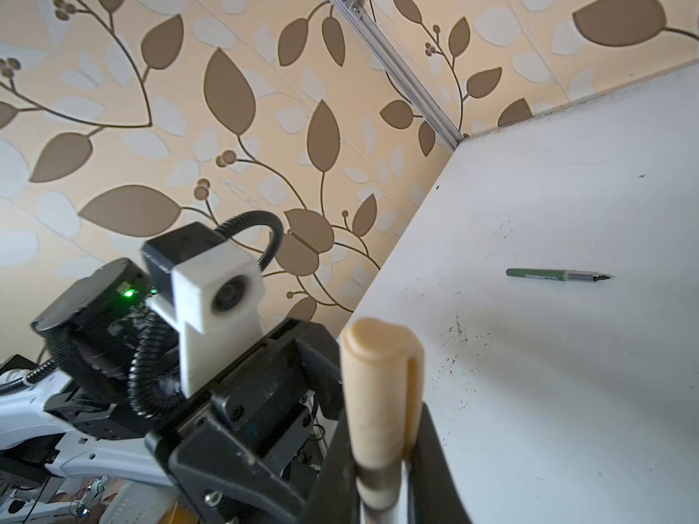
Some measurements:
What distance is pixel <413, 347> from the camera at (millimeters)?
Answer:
63 millimeters
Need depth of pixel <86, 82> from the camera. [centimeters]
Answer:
57.0 centimeters
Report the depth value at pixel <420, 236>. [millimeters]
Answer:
654 millimeters
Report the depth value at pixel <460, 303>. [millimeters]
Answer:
440 millimeters
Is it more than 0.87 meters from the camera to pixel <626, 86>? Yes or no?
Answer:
no
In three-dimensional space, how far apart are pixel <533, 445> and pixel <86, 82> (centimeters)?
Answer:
84.6 centimeters
